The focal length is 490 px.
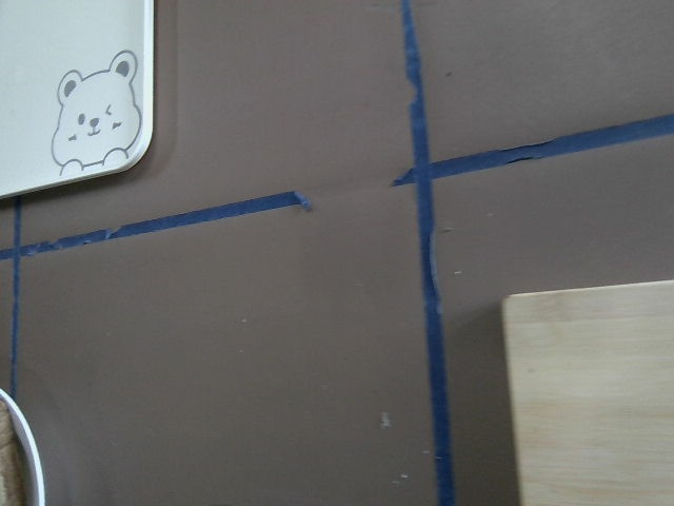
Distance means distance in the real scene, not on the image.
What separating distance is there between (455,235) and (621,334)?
0.100 m

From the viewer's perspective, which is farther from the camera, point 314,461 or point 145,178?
point 145,178

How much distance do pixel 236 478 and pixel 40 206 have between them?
1.046 ft

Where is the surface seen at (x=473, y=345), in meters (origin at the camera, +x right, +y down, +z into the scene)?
(0.077, 0.053, 0.278)

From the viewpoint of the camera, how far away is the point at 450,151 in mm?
298

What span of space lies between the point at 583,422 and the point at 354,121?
0.729 ft

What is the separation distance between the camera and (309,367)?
1.056 feet

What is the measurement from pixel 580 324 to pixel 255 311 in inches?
8.14

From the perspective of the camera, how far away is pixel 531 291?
0.268 meters

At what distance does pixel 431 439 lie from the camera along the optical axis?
0.282m

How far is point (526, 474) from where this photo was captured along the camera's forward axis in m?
0.245

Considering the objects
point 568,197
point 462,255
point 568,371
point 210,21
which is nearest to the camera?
point 568,371

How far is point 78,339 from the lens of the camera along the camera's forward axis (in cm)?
41.8

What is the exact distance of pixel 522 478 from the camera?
0.806 feet

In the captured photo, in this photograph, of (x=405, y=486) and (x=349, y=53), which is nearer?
(x=405, y=486)

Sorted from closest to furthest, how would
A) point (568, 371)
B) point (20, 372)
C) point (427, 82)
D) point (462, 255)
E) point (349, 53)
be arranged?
point (568, 371) → point (462, 255) → point (427, 82) → point (349, 53) → point (20, 372)

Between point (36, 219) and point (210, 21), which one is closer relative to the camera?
point (210, 21)

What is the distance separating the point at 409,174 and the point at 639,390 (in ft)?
0.556

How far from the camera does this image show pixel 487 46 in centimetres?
29.5

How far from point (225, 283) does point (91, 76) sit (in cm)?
25.4

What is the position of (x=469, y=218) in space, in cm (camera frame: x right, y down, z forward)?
(7.7, -1.9, 28.8)

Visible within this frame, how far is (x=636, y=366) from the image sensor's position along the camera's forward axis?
0.232 m

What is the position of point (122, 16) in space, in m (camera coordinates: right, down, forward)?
(-0.196, -0.214, 0.442)
